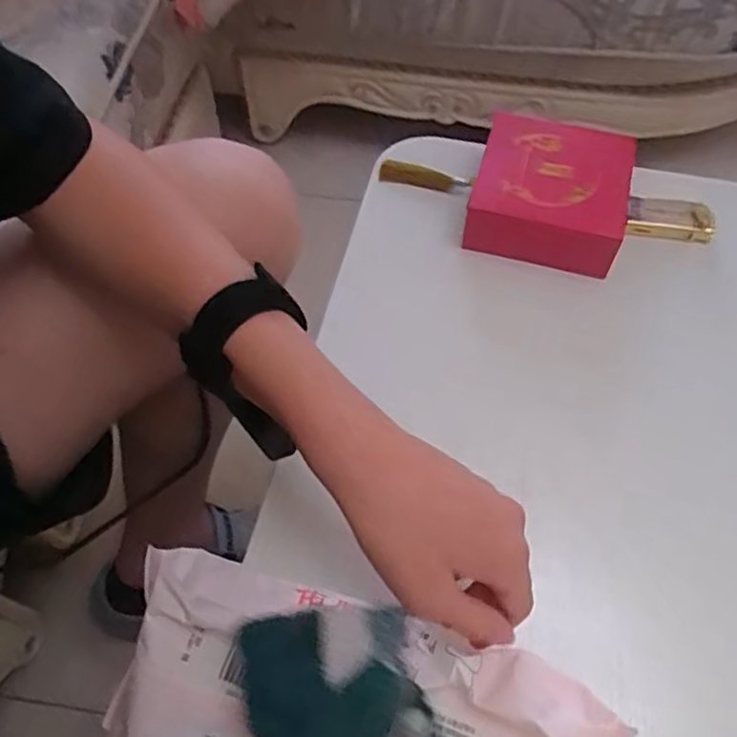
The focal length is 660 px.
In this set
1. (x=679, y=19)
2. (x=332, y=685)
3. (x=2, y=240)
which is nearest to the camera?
(x=332, y=685)

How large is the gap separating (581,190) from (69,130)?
34.9 centimetres

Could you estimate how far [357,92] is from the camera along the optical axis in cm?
98.8

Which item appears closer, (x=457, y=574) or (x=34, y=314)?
(x=457, y=574)

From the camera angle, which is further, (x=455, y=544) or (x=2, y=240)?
(x=2, y=240)

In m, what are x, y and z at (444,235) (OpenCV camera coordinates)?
(0.062, -0.109, 0.537)

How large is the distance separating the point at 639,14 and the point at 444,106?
0.281 m

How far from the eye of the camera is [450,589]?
0.983ft

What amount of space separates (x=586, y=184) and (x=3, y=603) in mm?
678

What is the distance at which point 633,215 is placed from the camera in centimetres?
52.5

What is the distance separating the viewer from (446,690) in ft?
1.050

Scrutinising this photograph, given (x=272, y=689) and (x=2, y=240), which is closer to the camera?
(x=272, y=689)

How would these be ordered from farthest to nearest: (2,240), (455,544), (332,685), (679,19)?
1. (679,19)
2. (2,240)
3. (455,544)
4. (332,685)

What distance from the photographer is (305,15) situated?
0.882 m

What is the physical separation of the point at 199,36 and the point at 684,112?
70.2 cm

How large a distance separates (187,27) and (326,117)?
29.0 centimetres

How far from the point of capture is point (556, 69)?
90.9 centimetres

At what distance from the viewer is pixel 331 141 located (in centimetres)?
108.5

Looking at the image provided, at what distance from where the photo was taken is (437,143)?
22.47 inches

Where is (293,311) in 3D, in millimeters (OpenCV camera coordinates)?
(-38, -29, 334)

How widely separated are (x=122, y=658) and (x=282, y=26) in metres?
0.832

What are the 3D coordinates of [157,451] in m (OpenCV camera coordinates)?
(-0.167, 0.066, 0.521)

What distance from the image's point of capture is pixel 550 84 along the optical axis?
0.940 meters
